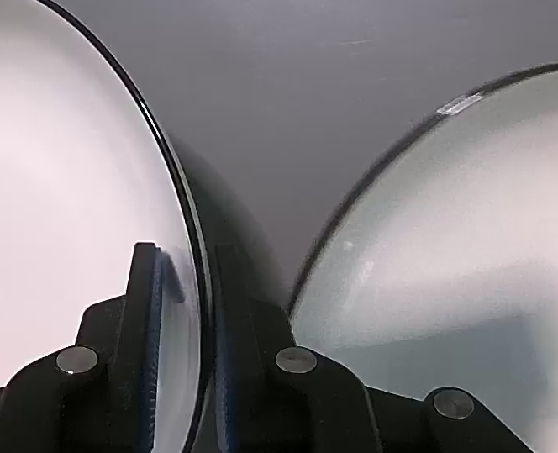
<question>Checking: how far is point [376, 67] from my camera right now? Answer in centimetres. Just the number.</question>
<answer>15.7</answer>
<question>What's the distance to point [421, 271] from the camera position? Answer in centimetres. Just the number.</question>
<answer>14.9</answer>
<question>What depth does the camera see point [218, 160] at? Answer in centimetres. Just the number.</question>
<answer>17.1</answer>
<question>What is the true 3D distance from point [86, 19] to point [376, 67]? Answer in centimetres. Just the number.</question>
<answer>10.7</answer>
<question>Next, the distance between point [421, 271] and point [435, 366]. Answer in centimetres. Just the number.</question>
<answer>3.4</answer>
